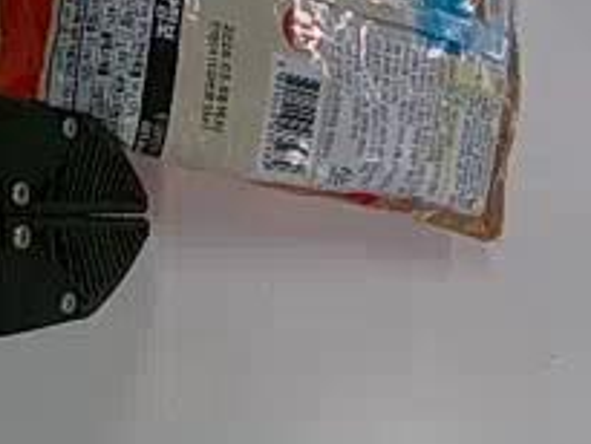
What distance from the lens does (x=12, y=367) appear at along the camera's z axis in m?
0.20

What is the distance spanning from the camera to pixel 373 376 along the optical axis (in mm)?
266

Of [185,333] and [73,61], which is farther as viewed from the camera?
[185,333]

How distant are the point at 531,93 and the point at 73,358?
10.36 inches

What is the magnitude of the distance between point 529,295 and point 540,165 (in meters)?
0.07

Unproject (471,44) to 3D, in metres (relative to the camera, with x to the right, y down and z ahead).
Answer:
(0.071, -0.071, 0.245)

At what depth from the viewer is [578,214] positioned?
344mm

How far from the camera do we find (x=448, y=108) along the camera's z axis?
239mm

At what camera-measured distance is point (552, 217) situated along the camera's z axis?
1.090ft

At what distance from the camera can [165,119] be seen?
0.614 ft

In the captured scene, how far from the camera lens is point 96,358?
212mm

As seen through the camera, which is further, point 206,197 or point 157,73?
point 206,197

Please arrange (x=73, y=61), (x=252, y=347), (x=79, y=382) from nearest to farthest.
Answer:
1. (x=73, y=61)
2. (x=79, y=382)
3. (x=252, y=347)

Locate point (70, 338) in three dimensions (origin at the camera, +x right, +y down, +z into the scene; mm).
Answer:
(-72, 38, 209)

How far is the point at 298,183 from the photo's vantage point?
0.697 ft

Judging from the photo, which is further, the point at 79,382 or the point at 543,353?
the point at 543,353

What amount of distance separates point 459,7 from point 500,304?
0.481 ft

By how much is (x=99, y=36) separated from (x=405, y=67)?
107 mm

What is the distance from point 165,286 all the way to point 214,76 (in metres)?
0.08

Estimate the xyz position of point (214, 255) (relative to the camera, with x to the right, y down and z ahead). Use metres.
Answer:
(-0.030, 0.012, 0.236)

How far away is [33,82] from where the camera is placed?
0.18 m

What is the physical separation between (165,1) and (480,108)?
0.13 meters

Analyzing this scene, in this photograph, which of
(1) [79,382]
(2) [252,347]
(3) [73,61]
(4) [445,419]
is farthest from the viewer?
(4) [445,419]
